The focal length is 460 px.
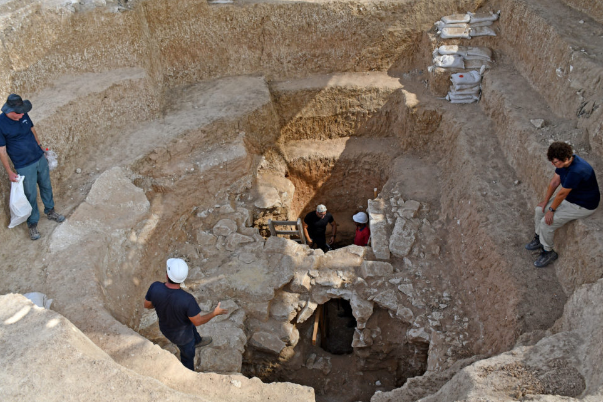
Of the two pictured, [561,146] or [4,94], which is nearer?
[561,146]

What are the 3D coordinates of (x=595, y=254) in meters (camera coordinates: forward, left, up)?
(4.39, -2.81, -0.51)

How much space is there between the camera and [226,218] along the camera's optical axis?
23.3 feet

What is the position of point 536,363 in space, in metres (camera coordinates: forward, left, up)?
(3.61, -1.85, -1.28)

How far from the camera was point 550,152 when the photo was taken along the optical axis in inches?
170

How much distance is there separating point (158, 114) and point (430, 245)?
4.88m

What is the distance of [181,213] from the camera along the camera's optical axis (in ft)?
22.4

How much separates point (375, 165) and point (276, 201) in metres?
2.19

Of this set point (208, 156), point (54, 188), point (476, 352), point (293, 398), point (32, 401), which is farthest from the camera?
point (208, 156)

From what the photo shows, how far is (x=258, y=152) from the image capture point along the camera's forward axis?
27.5ft

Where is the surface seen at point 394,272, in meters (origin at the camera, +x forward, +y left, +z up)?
(6.30, -1.27, -0.98)

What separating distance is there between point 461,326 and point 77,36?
22.9 ft

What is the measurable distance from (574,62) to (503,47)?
215 cm

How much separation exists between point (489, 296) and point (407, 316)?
1.02 m

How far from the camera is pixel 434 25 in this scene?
865 centimetres

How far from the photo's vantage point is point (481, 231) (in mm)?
5770

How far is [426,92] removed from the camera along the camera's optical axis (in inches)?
329

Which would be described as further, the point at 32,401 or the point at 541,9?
the point at 541,9

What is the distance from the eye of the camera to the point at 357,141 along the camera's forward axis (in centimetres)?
900

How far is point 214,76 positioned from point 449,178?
189 inches

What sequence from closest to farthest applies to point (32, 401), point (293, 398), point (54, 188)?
point (32, 401) < point (293, 398) < point (54, 188)

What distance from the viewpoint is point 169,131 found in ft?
23.9

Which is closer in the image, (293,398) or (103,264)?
(293,398)
